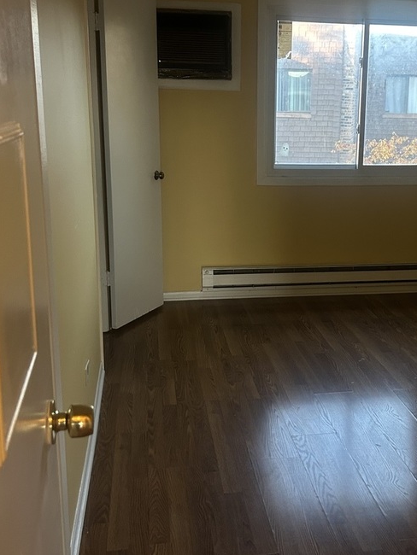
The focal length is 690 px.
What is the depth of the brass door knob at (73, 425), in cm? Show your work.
Opposite edges: (46, 422), (94, 422)
Physical size: about 7.3 cm
Size in the image = 94 - 46 = 48 px
Depth = focal length * physical size / size in the image = 690 * 7.3 / 48 = 104.9 cm
